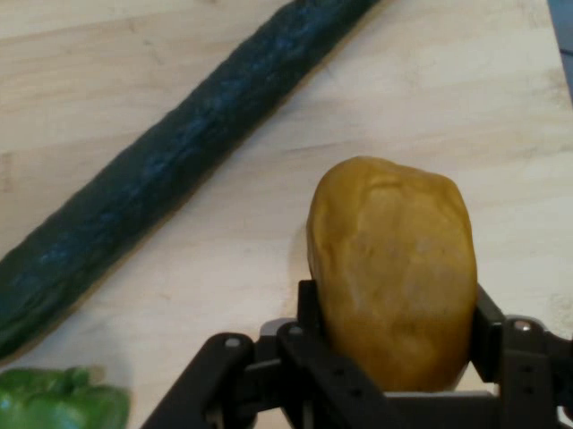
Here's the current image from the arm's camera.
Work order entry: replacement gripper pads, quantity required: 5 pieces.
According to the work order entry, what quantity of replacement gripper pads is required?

5 pieces

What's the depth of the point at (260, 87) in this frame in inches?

roughly 10.8 inches

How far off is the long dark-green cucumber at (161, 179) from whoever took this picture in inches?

roughly 10.4 inches

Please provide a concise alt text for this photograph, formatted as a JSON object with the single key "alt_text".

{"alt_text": "A black gripper holding a rounded yellow-brown object over a pale wooden surface, with green produce nearby."}

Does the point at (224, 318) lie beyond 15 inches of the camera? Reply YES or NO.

NO

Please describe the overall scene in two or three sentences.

A black robotic gripper holds a rounded, yellow-brown object above a pale wooden surface. A long, dark-green cucumber lies diagonally across the upper left, and a shiny green item resembling a pepper is partly visible in the lower-left corner.

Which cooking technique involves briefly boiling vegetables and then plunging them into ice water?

Blanching

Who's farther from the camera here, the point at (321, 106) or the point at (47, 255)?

the point at (321, 106)

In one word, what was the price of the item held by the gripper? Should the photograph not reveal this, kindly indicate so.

Unknown

